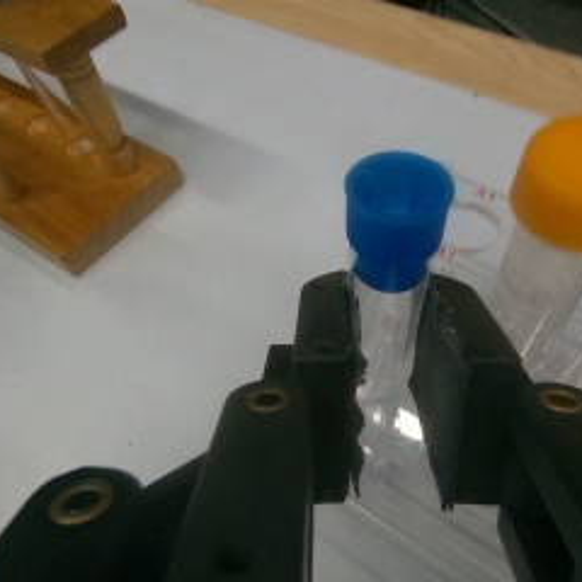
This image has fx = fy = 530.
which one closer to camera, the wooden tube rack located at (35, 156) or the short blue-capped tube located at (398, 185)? The short blue-capped tube
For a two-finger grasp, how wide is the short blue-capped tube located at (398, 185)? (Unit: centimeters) Approximately 1.2 centimeters
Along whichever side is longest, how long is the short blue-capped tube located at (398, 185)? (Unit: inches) Approximately 0.8 inches
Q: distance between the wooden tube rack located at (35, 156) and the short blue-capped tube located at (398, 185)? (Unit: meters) Approximately 0.236 meters
